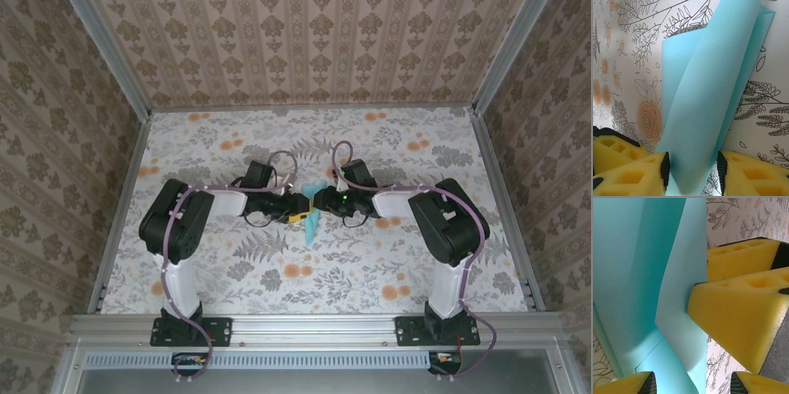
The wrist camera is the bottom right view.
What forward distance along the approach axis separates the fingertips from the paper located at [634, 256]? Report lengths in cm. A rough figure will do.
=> Around 2 centimeters.
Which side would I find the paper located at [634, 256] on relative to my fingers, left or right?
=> Left.
